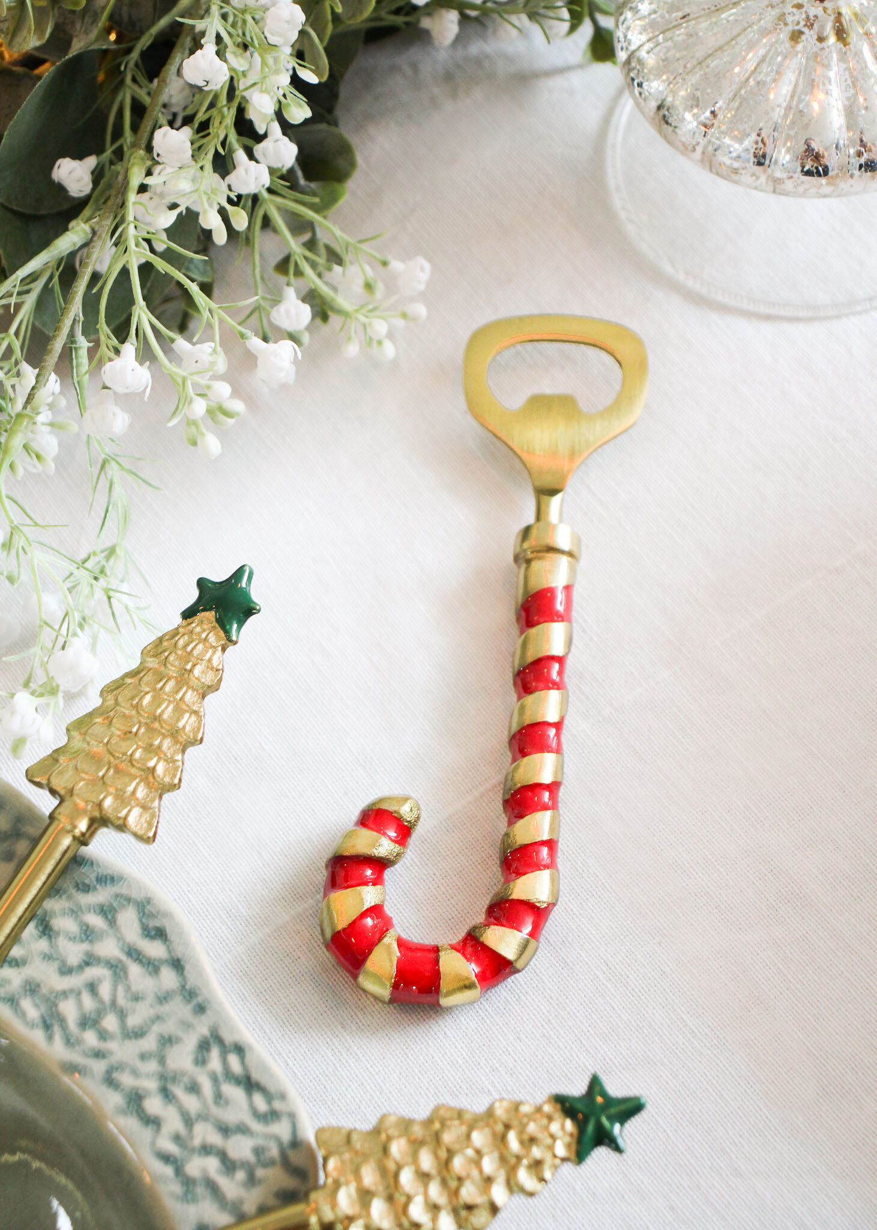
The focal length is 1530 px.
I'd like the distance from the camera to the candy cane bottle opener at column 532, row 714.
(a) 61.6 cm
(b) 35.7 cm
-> b
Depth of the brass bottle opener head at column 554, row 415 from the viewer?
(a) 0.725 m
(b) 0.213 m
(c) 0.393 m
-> c
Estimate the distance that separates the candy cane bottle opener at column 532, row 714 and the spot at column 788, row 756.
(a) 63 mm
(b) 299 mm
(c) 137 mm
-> a
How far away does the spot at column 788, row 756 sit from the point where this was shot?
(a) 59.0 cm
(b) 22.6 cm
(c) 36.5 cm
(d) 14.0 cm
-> c
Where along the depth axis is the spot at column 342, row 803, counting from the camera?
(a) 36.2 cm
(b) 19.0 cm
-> a
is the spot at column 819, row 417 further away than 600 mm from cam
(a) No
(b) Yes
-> a
